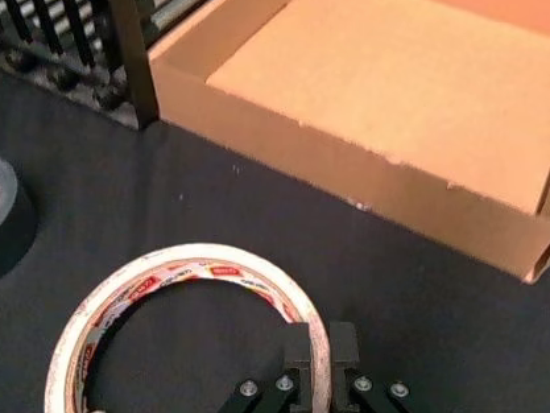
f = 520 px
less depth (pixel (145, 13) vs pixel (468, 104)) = pixel (145, 13)
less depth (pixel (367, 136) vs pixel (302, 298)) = pixel (302, 298)
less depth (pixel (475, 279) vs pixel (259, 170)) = pixel (475, 279)
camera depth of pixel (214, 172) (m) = 0.252
